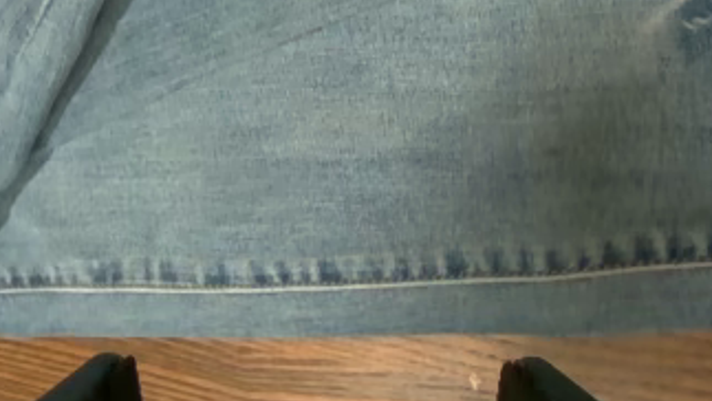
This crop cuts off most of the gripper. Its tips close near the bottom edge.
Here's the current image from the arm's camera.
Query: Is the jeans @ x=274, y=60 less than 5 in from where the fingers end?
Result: no
